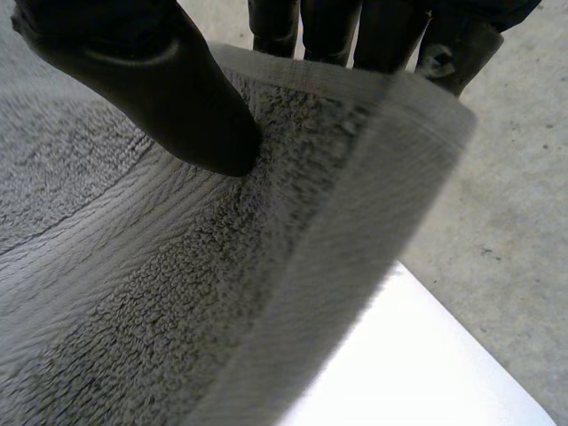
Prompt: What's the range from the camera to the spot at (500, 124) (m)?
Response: Around 0.499m.

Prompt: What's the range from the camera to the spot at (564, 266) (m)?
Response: Around 0.469m.

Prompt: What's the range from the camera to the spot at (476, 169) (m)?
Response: Around 0.519m.

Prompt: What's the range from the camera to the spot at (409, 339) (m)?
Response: Around 0.433m.

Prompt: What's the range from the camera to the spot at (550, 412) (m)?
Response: Around 0.487m.

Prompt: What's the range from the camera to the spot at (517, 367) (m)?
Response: Around 0.505m.

